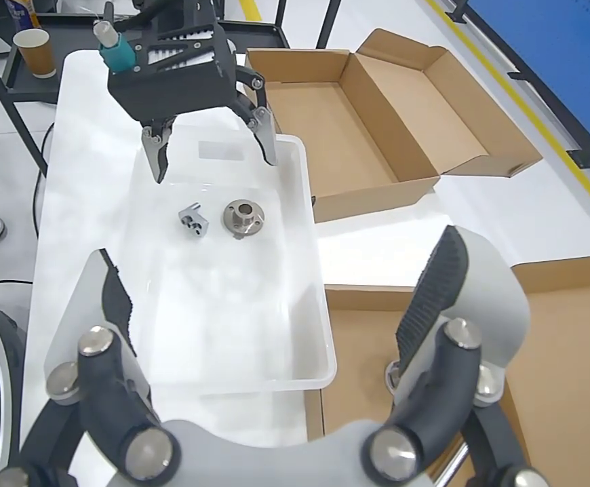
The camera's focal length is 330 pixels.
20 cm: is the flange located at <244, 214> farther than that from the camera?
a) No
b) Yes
b
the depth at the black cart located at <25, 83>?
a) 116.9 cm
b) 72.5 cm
b
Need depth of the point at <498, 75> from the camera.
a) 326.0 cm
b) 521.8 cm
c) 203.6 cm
c
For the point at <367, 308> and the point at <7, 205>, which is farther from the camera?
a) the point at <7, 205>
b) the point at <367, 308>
a
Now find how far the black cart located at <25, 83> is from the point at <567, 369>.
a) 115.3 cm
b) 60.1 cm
a
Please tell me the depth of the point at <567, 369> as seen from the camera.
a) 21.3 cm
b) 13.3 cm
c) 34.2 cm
c
